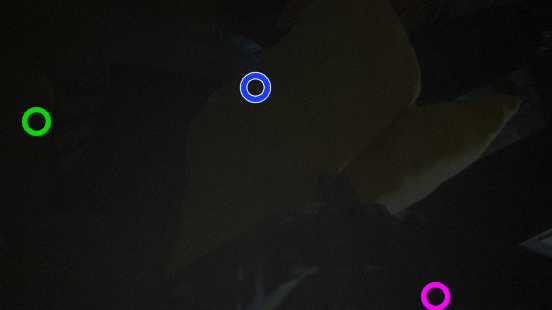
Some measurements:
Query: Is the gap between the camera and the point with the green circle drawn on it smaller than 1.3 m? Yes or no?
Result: yes
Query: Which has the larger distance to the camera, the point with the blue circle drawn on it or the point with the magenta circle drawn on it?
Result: The point with the blue circle drawn on it, it's more distant.
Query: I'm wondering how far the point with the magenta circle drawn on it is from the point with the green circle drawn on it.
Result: That's roughly 0.80 m.
